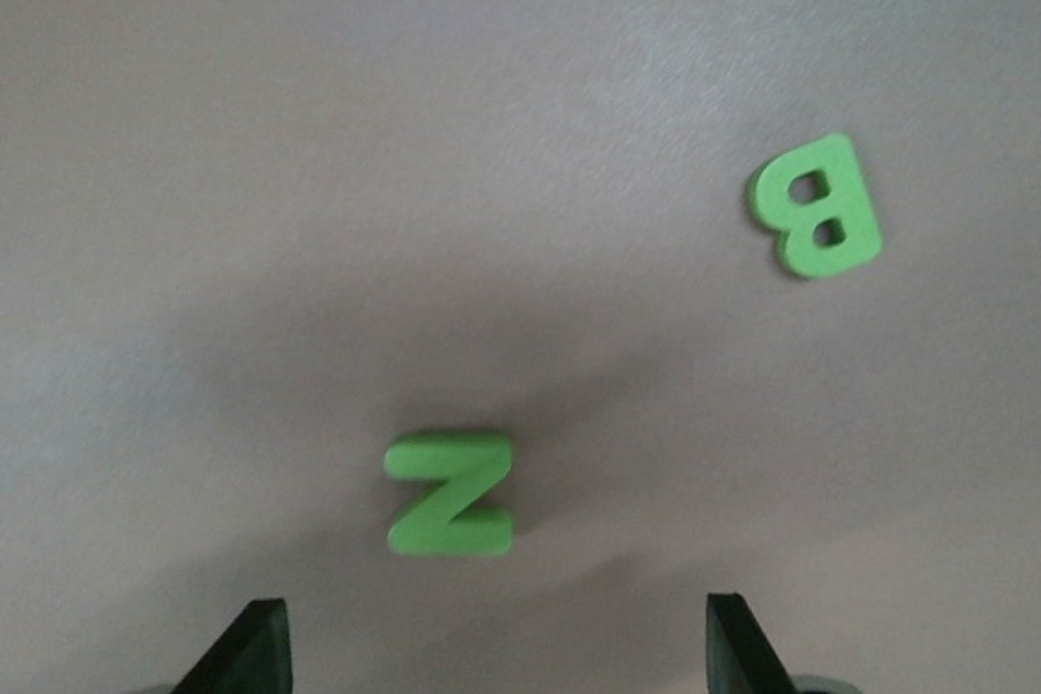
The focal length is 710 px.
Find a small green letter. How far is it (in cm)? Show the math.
Location: (840, 213)
Edge pixels: (793, 151), (834, 274)
Span in the image = √((834 − 793)² + (274 − 151)²) = 130 px
True span ≈ 3.1 cm
Distance = focal length × true span / span in the image = 710 × 3.1 / 130 = 16.9 cm
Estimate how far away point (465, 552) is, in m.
0.180
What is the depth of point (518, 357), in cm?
17.9
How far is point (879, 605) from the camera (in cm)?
19.1
